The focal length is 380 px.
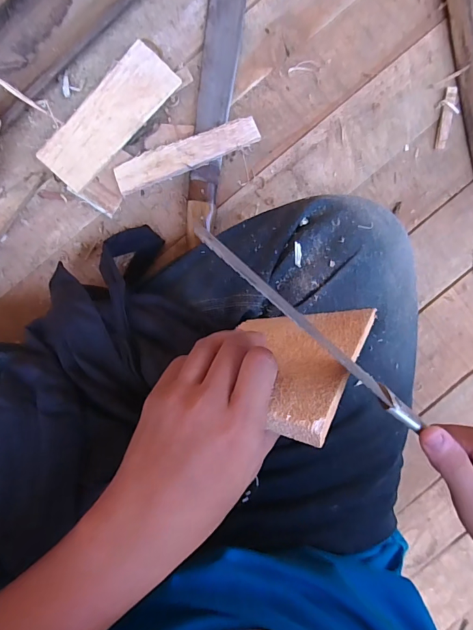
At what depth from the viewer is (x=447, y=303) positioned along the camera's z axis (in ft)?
1.685

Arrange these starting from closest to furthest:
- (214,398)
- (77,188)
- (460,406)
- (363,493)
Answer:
1. (214,398)
2. (363,493)
3. (77,188)
4. (460,406)

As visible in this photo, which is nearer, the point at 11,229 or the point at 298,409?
the point at 298,409

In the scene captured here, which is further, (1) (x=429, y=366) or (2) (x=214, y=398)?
(1) (x=429, y=366)

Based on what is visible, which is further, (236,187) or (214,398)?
(236,187)

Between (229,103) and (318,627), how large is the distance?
512mm

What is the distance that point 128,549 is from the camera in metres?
0.199

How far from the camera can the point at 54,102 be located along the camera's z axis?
45.4 centimetres

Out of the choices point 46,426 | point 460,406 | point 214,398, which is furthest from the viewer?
point 460,406

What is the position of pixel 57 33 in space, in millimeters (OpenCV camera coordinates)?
(-207, -325, 441)

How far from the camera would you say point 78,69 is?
45.4 cm

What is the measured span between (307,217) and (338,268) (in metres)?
0.053

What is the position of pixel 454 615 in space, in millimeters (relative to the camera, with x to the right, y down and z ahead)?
(315, 435, 554)

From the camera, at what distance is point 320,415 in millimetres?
211

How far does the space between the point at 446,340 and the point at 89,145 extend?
515 mm

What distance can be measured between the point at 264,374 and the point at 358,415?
0.142 metres

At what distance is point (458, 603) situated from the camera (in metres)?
0.555

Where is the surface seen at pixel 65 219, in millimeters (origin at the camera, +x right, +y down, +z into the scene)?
(-211, -118, 472)

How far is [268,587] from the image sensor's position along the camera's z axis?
0.270m

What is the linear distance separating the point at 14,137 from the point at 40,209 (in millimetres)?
87

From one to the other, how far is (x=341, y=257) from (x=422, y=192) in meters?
0.283

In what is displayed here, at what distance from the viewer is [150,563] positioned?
0.666 ft

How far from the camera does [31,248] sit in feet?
1.540
